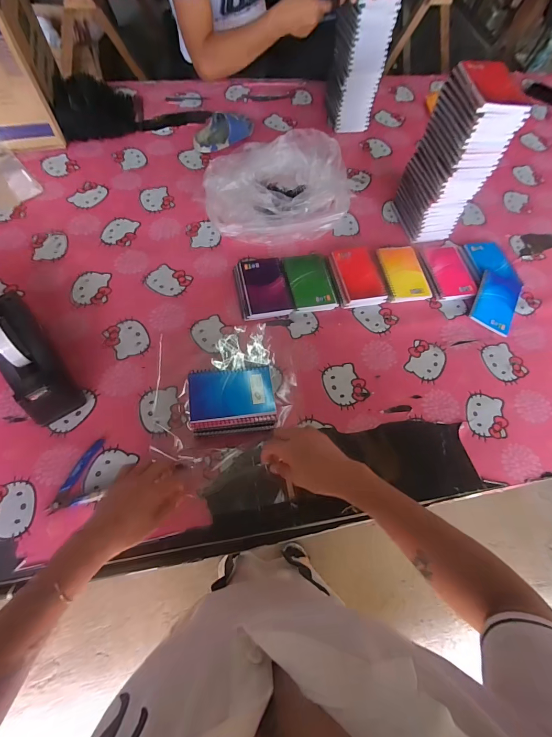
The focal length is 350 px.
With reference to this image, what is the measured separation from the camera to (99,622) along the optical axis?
1152 mm

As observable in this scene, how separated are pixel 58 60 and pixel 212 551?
256.5cm

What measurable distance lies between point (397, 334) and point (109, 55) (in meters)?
2.287

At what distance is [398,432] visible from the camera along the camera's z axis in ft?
1.975

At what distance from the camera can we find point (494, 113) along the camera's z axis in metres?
0.565

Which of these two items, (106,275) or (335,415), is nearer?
(335,415)

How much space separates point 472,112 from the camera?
575 millimetres

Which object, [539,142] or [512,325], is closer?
[512,325]

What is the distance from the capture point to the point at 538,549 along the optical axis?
143.6cm

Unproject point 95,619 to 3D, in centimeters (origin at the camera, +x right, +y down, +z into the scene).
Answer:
(-59.5, 82.5, 114.8)

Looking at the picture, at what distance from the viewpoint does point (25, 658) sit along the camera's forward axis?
33.5 cm

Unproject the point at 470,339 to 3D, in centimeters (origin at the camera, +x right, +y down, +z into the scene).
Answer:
(38.7, -5.7, 69.6)

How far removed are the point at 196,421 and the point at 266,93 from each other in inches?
41.52

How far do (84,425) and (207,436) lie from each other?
20.4 cm

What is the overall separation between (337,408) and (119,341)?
416mm

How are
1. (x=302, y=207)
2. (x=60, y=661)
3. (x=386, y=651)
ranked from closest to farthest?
(x=386, y=651) → (x=302, y=207) → (x=60, y=661)

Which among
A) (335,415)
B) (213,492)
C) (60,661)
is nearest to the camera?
(213,492)

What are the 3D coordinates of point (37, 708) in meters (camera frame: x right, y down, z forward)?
(-0.717, 1.024, 1.051)

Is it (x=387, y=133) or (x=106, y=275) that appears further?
(x=387, y=133)

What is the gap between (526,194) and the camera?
0.904 metres

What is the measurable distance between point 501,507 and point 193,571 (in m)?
1.253

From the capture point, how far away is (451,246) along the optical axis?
0.791 meters

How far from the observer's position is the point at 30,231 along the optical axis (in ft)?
2.457
